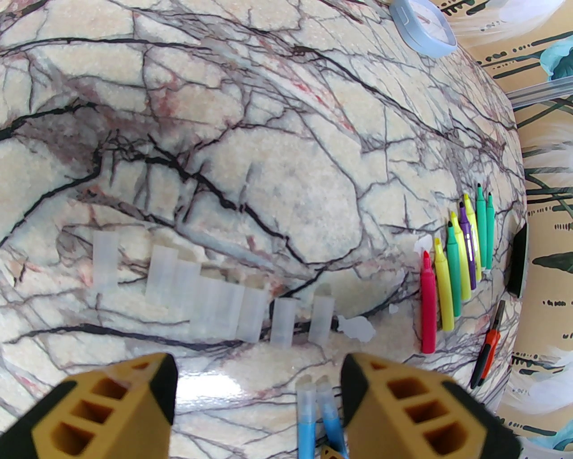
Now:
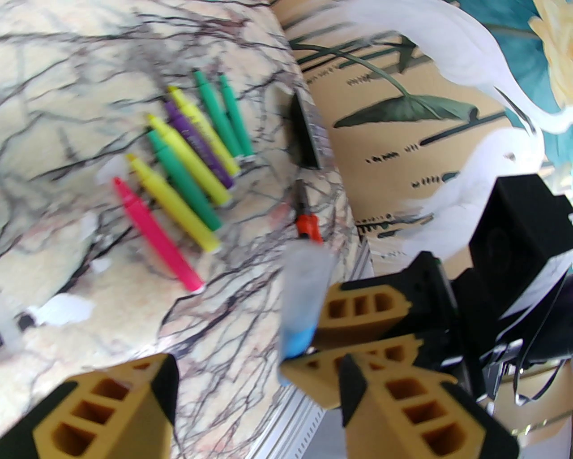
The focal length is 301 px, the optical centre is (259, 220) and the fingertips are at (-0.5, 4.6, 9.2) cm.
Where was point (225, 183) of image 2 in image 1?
[472, 285]
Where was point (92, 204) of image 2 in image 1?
[406, 263]
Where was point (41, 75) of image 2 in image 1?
[398, 143]
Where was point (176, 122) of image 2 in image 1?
[464, 225]
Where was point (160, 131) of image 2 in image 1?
[456, 229]
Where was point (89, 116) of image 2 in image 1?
[421, 196]
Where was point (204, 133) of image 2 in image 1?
[474, 241]
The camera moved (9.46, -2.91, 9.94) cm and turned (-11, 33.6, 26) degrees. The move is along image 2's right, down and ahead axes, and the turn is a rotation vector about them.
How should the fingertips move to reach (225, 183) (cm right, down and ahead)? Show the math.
Same point in image 1: (472, 285)
Lens distortion: too large to triangulate
Depth by eye ≈ 30.9 cm
Right of the camera = (x - centre x) · depth / focal length = (225 - 259) · 30.9 / 301 = -3.5 cm
Down from the camera = (y - centre y) · depth / focal length = (183 - 220) · 30.9 / 301 = -3.8 cm
From the fingertips = (right, down, depth) - fingertips = (-3.5, -3.8, 30.9) - (-0.5, 4.6, 9.2) = (-3.0, -8.4, 21.7) cm
If I closed now, would that point be between the fingertips? no
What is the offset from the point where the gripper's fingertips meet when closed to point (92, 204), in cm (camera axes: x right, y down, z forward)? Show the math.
Same point in image 1: (406, 263)
Lens distortion: too large to triangulate
Depth by eye ≈ 19.7 cm
Right of the camera ≈ -12.5 cm
Down from the camera ≈ -1.2 cm
From the fingertips = (right, down, depth) - fingertips = (-12.5, -1.2, 19.7) - (-0.5, 4.6, 9.2) = (-12.0, -5.8, 10.5) cm
If I closed now, would that point be between the fingertips? no
